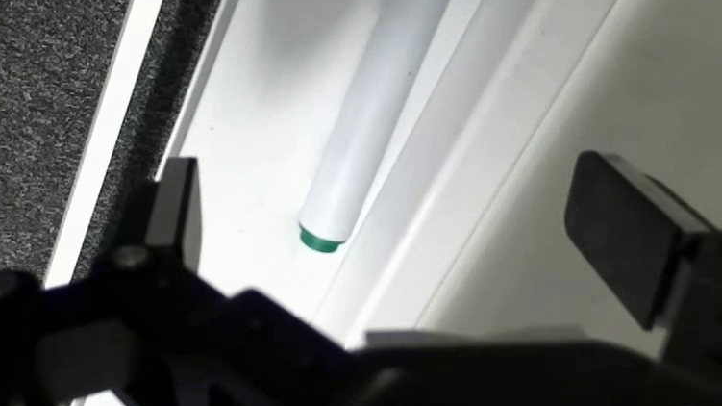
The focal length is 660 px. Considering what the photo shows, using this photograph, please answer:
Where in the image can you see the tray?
(252, 190)

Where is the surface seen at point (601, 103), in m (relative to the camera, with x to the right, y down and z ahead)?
(0.169, -0.072, 0.489)

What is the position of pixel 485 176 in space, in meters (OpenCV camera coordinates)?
(0.036, -0.008, 0.198)

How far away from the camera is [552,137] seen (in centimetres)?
51.6

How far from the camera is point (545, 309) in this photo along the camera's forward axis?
20.00 inches

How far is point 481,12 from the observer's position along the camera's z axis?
188 millimetres

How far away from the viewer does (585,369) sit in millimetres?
95

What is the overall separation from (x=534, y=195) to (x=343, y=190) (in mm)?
354

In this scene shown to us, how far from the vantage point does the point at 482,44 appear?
187 mm

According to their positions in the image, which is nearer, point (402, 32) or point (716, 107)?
point (402, 32)

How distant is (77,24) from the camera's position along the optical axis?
2.534ft

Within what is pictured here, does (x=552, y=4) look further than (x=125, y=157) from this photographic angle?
No

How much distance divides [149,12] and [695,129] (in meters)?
0.459

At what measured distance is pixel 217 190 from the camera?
19.3 centimetres

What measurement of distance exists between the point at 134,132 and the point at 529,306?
599mm

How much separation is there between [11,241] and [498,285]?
69.9 cm

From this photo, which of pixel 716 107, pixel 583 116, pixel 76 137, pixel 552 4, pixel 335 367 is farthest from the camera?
pixel 76 137

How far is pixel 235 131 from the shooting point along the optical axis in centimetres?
18.5
